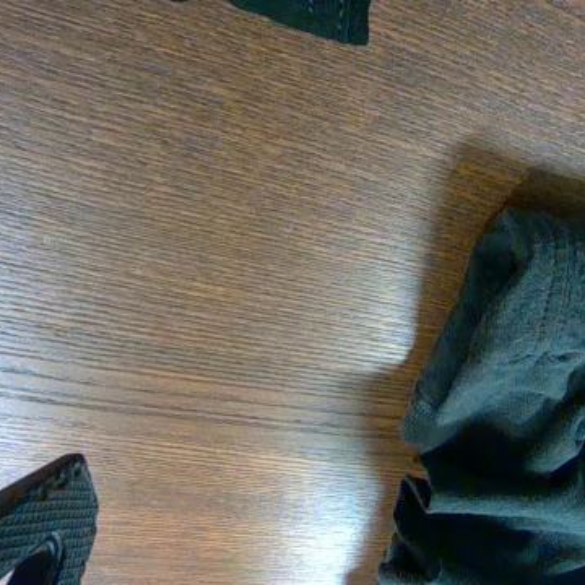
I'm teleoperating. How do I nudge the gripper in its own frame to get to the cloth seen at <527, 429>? 6.4 cm to the right / 5.8 cm down / 8.1 cm forward
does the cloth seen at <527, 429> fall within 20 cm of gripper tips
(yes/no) yes
